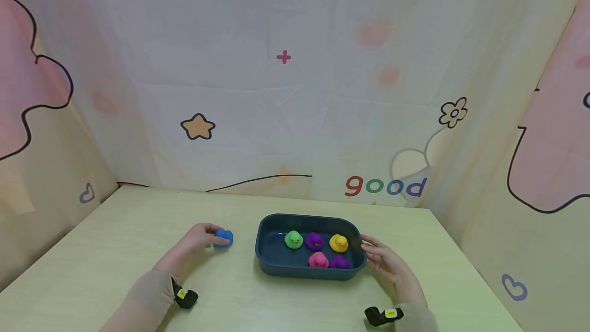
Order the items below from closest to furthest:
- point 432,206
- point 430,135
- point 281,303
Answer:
point 281,303 < point 430,135 < point 432,206

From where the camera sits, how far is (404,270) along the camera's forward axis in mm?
478

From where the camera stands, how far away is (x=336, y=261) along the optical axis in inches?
21.36

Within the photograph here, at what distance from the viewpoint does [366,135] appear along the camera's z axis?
2.235 feet

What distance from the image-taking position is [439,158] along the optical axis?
70.8cm

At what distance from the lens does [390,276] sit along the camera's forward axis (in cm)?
49.7

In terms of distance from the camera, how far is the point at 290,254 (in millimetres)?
578

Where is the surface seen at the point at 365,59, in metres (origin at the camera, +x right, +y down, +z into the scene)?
(0.186, -0.299, 0.593)

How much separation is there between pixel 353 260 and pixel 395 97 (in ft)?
1.567

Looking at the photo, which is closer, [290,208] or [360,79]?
[360,79]

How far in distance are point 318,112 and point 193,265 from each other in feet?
1.679

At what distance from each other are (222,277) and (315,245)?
0.225 meters

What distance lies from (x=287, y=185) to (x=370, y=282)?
0.372 meters

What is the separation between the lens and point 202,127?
646 mm

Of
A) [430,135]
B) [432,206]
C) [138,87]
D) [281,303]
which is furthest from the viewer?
[432,206]

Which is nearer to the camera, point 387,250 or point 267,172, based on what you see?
point 387,250

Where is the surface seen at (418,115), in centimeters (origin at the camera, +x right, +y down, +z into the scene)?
(35.2, -15.8, 65.2)

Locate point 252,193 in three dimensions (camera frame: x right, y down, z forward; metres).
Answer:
(-0.127, 0.097, 0.765)

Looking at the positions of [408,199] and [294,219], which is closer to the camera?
[294,219]

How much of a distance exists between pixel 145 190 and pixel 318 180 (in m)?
0.545

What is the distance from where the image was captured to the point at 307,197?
0.778 metres

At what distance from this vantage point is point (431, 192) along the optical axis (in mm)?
761

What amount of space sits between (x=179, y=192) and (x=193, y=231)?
270 mm
